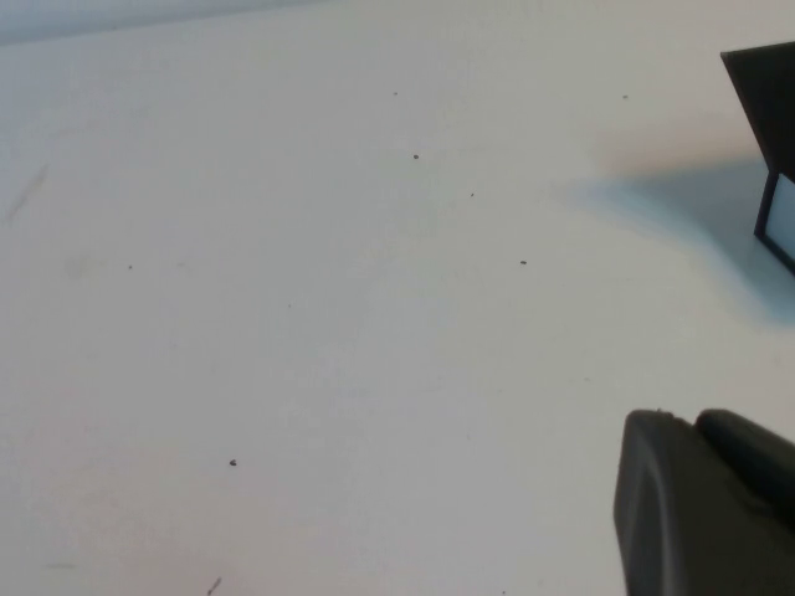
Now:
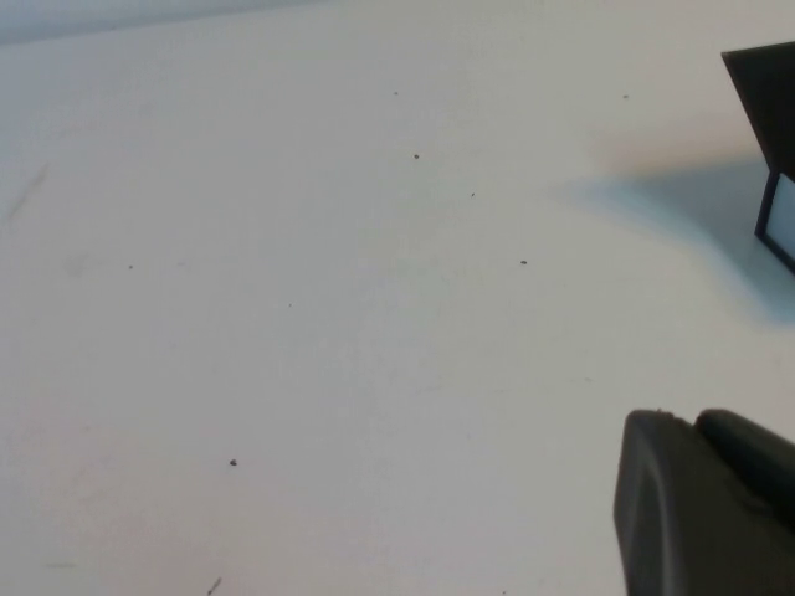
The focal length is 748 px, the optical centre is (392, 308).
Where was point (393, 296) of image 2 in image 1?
[392, 296]
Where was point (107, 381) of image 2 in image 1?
[105, 382]
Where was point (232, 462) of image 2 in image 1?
[232, 462]
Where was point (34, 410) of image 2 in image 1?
[31, 411]
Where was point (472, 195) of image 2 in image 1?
[471, 196]
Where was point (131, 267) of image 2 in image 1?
[129, 268]
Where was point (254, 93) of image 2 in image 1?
[252, 94]
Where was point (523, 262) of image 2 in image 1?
[522, 262]
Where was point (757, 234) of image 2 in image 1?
[756, 234]
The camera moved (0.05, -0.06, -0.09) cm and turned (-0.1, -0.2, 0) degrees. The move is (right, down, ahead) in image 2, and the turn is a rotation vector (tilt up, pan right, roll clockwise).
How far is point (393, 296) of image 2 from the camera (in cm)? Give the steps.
In image 1: (392, 296)
Lens distortion: small
With the camera's turn undone = (392, 296) rotated by (0.1, 0.2, 0) degrees = (395, 295)
Disparity in x = 395 − 393 = 2 px, too small to triangulate
Estimated depth ≈ 36.0 cm
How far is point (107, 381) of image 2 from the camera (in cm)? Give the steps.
In image 1: (105, 382)
Lens distortion: small
With the camera's turn undone = (105, 382) rotated by (0.1, 0.2, 0) degrees = (108, 381)
Disparity in x = 108 − 107 = 1 px, too small to triangulate
Estimated depth ≈ 34.0 cm
